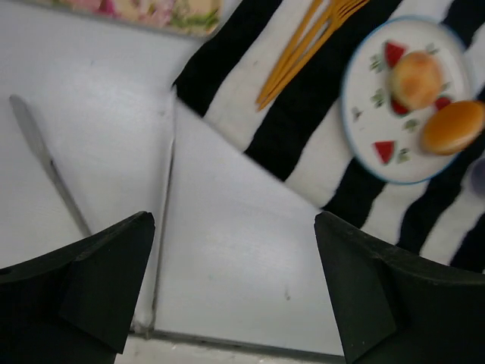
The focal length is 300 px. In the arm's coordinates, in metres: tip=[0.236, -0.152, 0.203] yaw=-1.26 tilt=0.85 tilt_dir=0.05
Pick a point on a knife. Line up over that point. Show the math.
Knife: pixel (49, 162)
Going straight down, the gripper lands at: (191, 187)
Error right in the image ≈ -0.139 m
Error up in the image ≈ 0.030 m
Image right, in the arm's axes = (cos(yaw), sin(yaw)) = (cos(-1.26), sin(-1.26)) = (0.306, -0.952)
Image up, in the arm's axes = (-sin(yaw), cos(yaw)) = (0.952, 0.306)
Move = error right × image right + error up × image up = -0.139 × (0.306, -0.952) + 0.030 × (0.952, 0.306) = (-0.014, 0.142) m
Goal = tip + move = (0.236, -0.152) + (-0.014, 0.142) = (0.222, -0.010) m
Length of the move = √((-0.014)² + 0.142²) = 0.143 m
Already lined up (within 0.02 m)? 0.143 ≥ 0.02, so no
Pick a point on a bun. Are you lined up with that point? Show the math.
Bun: pixel (416, 80)
Going straight down, the gripper lands at: (191, 187)
Error right in the image ≈ 0.255 m
Error up in the image ≈ 0.122 m
Image right, in the arm's axes = (cos(yaw), sin(yaw)) = (cos(-1.26), sin(-1.26)) = (0.306, -0.952)
Image up, in the arm's axes = (-sin(yaw), cos(yaw)) = (0.952, 0.306)
Move = error right × image right + error up × image up = 0.255 × (0.306, -0.952) + 0.122 × (0.952, 0.306) = (0.194, -0.205) m
Goal = tip + move = (0.236, -0.152) + (0.194, -0.205) = (0.430, -0.357) m
Length of the move = √(0.194² + (-0.205)²) = 0.282 m
Lined up (within 0.02 m)? 0.282 ≥ 0.02, so no
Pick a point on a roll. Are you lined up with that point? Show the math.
Roll: pixel (454, 126)
Going straight down, the gripper lands at: (191, 187)
Error right in the image ≈ 0.309 m
Error up in the image ≈ 0.070 m
Image right, in the arm's axes = (cos(yaw), sin(yaw)) = (cos(-1.26), sin(-1.26)) = (0.306, -0.952)
Image up, in the arm's axes = (-sin(yaw), cos(yaw)) = (0.952, 0.306)
Move = error right × image right + error up × image up = 0.309 × (0.306, -0.952) + 0.070 × (0.952, 0.306) = (0.161, -0.273) m
Goal = tip + move = (0.236, -0.152) + (0.161, -0.273) = (0.397, -0.425) m
Length of the move = √(0.161² + (-0.273)²) = 0.317 m
Lined up (within 0.02 m)? 0.317 ≥ 0.02, so no
